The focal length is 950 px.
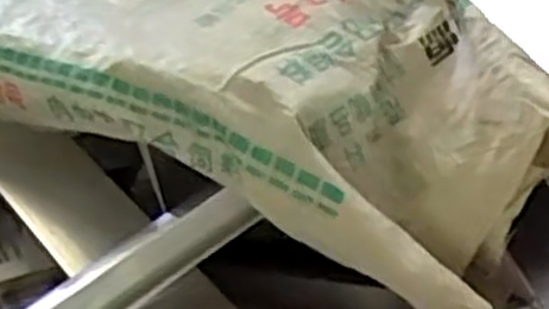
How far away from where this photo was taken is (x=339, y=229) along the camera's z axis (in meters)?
0.752

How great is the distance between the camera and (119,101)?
817 mm

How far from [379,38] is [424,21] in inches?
1.91

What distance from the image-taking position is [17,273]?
42.64 inches

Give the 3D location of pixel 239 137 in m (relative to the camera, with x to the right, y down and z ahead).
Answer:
(-0.028, -0.014, 0.762)

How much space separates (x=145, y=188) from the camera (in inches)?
40.14

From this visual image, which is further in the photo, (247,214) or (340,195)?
(247,214)

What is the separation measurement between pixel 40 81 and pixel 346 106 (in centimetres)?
27.9

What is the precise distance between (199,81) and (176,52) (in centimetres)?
4.7

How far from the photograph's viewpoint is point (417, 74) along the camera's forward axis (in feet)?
2.795

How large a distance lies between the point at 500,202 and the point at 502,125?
6.3 cm

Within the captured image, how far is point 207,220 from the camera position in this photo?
83.2 cm

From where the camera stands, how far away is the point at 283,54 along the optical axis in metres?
0.806

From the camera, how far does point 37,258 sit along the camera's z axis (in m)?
1.084

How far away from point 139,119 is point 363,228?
21.3 centimetres

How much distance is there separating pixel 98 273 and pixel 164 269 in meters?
0.057

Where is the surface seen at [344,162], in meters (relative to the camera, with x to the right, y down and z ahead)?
(0.058, 0.007, 0.791)

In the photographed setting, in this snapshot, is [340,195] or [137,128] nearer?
[340,195]

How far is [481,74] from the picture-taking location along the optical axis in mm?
780

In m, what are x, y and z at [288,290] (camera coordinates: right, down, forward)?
(0.016, 0.153, 1.066)
